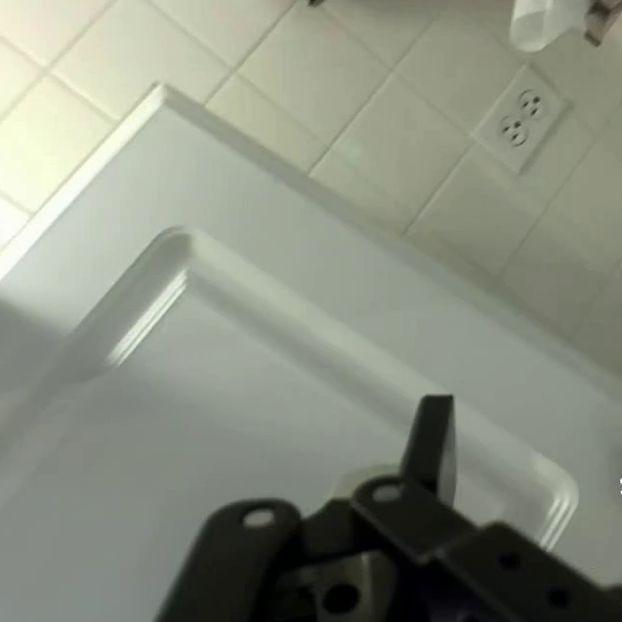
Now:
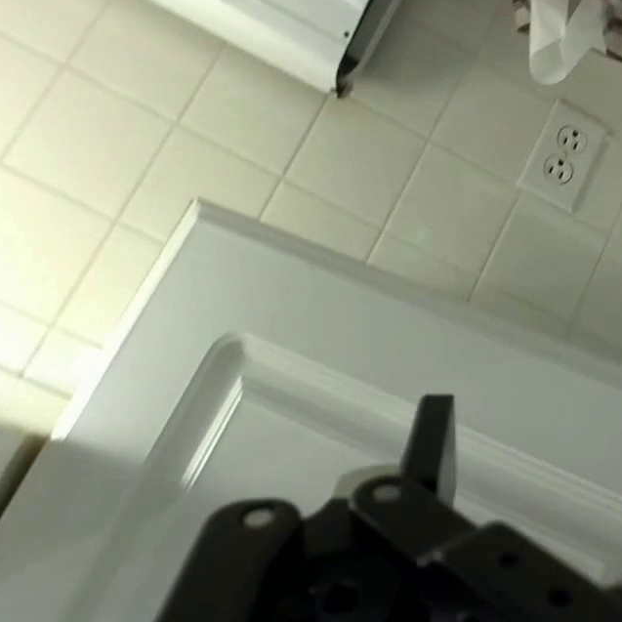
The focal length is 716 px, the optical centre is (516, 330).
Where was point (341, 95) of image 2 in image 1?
[312, 2]
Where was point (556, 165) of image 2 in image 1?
[512, 126]
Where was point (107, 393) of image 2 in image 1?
[42, 257]
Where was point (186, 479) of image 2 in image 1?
[116, 356]
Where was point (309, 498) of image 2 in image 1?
[235, 400]
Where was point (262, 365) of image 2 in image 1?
[209, 264]
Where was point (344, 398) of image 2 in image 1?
[286, 312]
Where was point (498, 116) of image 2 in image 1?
[467, 63]
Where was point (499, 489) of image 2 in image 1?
hidden
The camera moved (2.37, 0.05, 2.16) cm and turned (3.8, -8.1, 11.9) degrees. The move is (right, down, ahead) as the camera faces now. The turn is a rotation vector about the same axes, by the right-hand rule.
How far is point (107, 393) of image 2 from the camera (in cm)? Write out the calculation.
In image 1: (42, 257)
Lens distortion: small
Corrected for the turn = (42, 257) rotated by (-3.8, 8.1, -11.9) degrees = (176, 390)
Shift in x = 176 - 107 = 69 px
Pixels from centre = 176 - 516 = -340 px
Depth = (focal length * move right - pixels from centre * move ahead) / shift = (716 * 2.37 - (-340) * 2.16) / 69 = (1696.92 - (-734.4)) / 69 = 2431.32 / 69 = 35.2 cm
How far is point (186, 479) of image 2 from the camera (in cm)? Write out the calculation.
In image 1: (116, 356)
Lens distortion: small
Corrected for the turn = (116, 356) rotated by (-3.8, 8.1, -11.9) degrees = (254, 468)
Shift in x = 254 - 186 = 68 px
Pixels from centre = 254 - 516 = -262 px
Depth = (focal length * move right - pixels from centre * move ahead) / shift = (716 * 2.37 - (-262) * 2.16) / 68 = (1696.92 - (-565.92)) / 68 = 2262.84 / 68 = 33.3 cm
